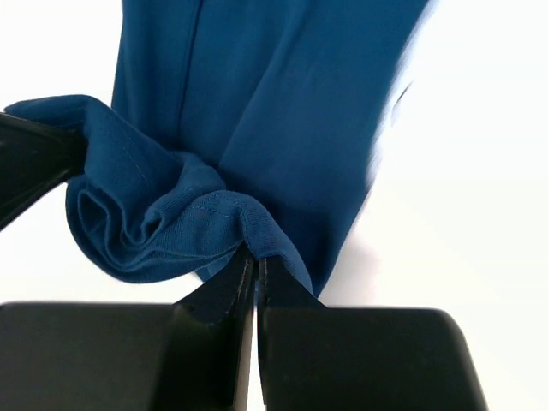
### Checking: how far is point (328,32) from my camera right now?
191mm, roughly.

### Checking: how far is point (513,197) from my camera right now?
200mm, roughly.

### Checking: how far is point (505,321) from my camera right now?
216mm, roughly.

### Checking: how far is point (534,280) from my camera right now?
206mm, roughly.

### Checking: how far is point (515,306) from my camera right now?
212mm, roughly.

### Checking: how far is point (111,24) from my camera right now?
243mm, roughly.

